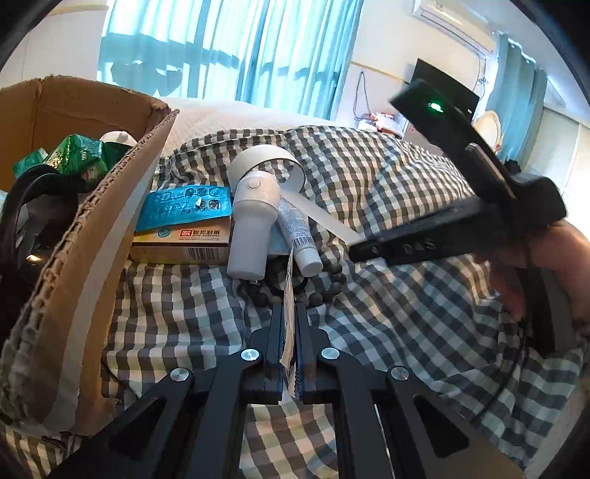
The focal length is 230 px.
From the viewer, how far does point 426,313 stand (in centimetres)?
18.0

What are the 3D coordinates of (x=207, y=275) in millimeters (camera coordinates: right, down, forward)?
(-78, 23, 202)

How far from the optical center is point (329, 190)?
0.274 meters

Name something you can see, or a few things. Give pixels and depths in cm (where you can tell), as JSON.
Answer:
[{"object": "white bottle", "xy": [254, 228], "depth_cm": 19.6}, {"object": "cardboard box", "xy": [92, 236]}, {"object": "tube", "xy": [300, 240], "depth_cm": 20.4}, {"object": "bead bracelet", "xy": [336, 285]}]

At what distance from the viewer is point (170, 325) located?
0.162 m

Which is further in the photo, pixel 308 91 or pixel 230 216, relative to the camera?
pixel 308 91

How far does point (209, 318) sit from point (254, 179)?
0.424ft

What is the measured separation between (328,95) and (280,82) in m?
0.429

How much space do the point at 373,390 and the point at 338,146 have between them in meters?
0.311

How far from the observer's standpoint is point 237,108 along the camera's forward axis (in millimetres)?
430

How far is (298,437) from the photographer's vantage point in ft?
0.390

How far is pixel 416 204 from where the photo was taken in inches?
10.16

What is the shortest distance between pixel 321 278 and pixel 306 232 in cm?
4.7

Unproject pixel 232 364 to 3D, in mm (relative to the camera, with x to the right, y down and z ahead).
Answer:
(-20, 38, 68)

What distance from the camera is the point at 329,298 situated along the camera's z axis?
212mm

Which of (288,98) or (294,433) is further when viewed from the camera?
(288,98)

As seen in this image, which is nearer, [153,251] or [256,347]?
[256,347]

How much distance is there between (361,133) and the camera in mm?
321
